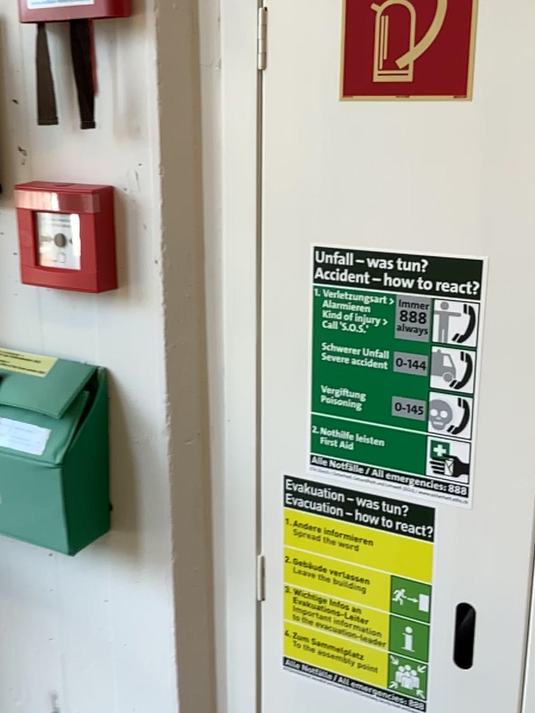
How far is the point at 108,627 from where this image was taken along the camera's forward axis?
1.47 metres

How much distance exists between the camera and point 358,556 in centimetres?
128

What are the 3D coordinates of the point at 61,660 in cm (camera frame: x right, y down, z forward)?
(-32, 47, 154)

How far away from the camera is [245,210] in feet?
3.97

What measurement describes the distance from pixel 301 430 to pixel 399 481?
0.14 meters

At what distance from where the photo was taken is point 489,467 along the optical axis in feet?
3.78

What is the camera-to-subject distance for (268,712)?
4.63 ft

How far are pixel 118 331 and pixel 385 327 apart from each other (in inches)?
14.5

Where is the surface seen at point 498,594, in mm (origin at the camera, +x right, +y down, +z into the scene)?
(267, 276, 1189)

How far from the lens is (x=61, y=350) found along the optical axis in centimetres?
138

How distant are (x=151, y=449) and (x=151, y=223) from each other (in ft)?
1.01

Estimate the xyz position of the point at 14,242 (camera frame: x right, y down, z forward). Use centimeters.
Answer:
(-35, -16, 137)

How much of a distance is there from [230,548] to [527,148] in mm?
653

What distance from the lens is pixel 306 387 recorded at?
1247 mm

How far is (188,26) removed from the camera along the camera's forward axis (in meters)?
1.18

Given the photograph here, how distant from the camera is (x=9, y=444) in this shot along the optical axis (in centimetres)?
133

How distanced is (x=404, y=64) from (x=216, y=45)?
0.78 ft
